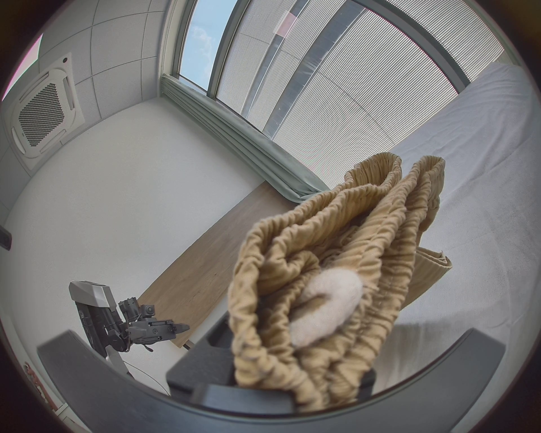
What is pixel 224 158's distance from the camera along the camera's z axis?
1372 millimetres

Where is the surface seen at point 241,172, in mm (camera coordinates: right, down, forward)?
(-278, -439, 1380)

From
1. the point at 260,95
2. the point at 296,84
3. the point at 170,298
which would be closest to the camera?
the point at 170,298

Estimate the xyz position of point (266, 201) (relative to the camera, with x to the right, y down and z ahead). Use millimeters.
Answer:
(-35, -141, 1311)

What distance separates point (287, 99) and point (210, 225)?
1.155 meters

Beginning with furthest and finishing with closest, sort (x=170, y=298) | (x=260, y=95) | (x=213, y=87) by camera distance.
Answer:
(x=213, y=87), (x=260, y=95), (x=170, y=298)

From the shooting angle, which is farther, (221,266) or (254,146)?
(254,146)

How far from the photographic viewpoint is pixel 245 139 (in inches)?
48.35

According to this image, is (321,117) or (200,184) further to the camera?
(200,184)

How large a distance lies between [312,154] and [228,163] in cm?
79.6

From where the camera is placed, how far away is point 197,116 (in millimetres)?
1315

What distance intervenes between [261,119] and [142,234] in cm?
135.3

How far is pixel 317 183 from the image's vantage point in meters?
1.224

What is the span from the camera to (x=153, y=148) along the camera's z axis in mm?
1090

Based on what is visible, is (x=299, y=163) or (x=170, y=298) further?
(x=299, y=163)

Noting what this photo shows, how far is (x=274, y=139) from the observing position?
124.1cm

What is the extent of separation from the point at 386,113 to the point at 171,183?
1.668 metres

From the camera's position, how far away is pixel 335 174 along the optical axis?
1.135 metres

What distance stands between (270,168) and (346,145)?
664mm

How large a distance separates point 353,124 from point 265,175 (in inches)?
33.26

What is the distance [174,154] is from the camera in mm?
1169

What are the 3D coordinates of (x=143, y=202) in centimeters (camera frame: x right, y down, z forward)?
(-97.3, -11.1, 90.1)

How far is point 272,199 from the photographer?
1343 mm
